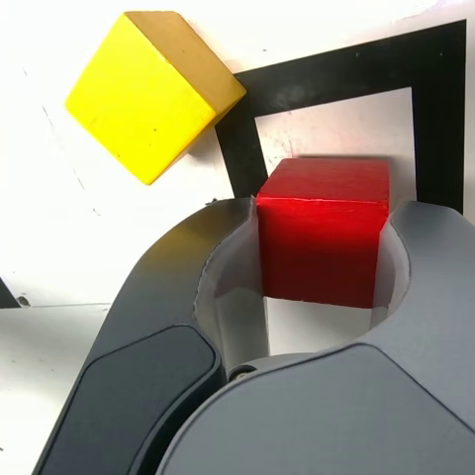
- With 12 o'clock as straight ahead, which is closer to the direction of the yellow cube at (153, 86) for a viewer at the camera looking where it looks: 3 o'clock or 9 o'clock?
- 9 o'clock
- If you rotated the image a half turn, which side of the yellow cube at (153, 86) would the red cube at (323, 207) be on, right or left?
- left
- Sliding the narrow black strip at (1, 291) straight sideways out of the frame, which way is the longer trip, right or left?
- right
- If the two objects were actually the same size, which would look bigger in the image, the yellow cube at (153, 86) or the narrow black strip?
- the yellow cube
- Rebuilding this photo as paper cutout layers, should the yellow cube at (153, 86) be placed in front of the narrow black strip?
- yes
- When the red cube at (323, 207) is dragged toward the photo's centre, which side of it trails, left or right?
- right
